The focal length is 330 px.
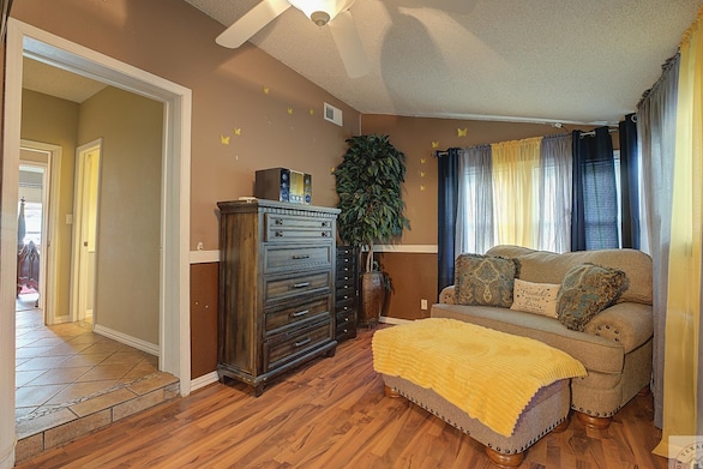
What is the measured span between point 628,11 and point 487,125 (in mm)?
2068

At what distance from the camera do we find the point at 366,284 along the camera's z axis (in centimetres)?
378

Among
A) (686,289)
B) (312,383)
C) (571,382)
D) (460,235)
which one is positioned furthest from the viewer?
(460,235)

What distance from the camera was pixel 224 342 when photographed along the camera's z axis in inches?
97.0

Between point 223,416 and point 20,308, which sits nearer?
point 223,416

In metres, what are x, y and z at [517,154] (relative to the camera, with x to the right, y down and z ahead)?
(1.75, -0.85, 3.44)

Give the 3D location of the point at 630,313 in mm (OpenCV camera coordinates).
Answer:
(1792, 510, 2067)

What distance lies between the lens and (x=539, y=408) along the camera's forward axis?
1.67m

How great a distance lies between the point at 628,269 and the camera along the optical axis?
8.02 feet

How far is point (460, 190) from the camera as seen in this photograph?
12.3 ft

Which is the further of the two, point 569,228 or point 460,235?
point 460,235

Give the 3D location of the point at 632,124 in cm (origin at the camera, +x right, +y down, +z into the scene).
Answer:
(240, -94, 278)

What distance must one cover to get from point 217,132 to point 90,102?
238 cm

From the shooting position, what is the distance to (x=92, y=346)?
9.89ft

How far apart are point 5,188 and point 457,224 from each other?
361 centimetres

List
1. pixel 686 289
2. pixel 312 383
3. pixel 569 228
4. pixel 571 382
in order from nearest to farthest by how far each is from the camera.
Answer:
pixel 686 289
pixel 571 382
pixel 312 383
pixel 569 228

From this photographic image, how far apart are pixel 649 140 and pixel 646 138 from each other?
91 millimetres

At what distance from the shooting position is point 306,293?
2676 millimetres

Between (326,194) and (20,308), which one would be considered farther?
(20,308)

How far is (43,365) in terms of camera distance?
252cm

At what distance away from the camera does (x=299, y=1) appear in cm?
146

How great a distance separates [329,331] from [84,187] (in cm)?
343

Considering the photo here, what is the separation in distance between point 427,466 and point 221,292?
1.80 meters
